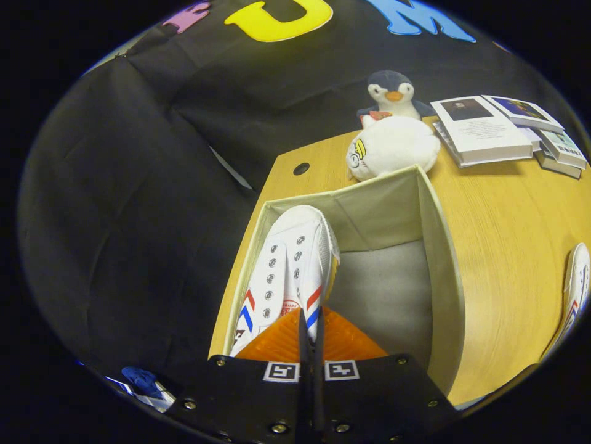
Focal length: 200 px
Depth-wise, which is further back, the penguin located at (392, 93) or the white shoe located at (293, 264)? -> The penguin, it's more distant.
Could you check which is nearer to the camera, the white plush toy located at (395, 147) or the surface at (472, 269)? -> Going with the surface at (472, 269).
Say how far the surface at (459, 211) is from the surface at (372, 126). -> Roughly 25.0cm.
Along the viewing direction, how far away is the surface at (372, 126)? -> Looks like 34.2cm.
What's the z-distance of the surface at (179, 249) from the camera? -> It's 73.2cm away.
